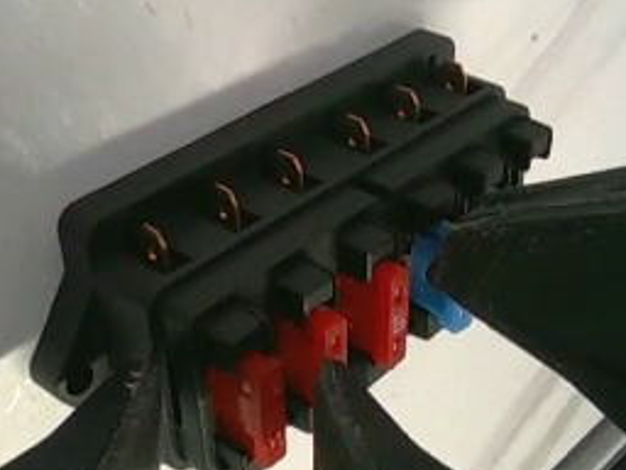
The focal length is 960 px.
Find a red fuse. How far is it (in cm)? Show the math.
Pixel: (248, 397)
Edges: (213, 410), (284, 410)
Span in the image = 284 - 213 = 71 px
Physical span: about 1.1 cm
Distance from the camera = focal length * physical span / span in the image = 960 * 1.1 / 71 = 14.9 cm
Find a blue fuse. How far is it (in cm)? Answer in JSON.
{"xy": [456, 319], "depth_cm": 16.7}
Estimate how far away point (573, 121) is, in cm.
26.6
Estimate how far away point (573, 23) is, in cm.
24.5
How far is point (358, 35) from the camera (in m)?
0.185
